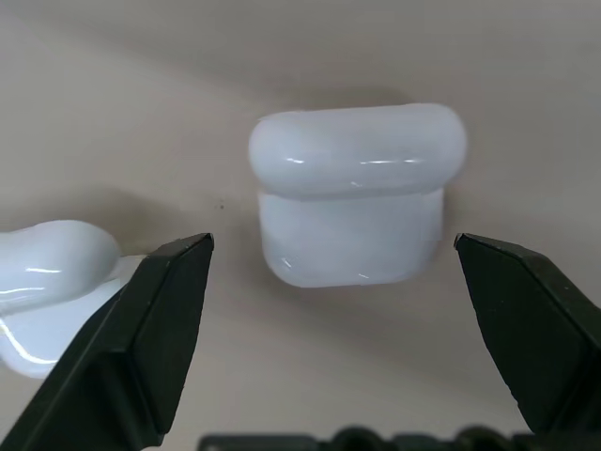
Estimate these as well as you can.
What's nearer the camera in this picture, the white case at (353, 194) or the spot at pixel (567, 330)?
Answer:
The spot at pixel (567, 330)
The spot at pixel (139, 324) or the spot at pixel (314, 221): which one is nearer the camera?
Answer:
The spot at pixel (139, 324)
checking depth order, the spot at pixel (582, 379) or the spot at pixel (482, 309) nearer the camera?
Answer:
The spot at pixel (582, 379)
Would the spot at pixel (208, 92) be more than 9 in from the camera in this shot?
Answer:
No
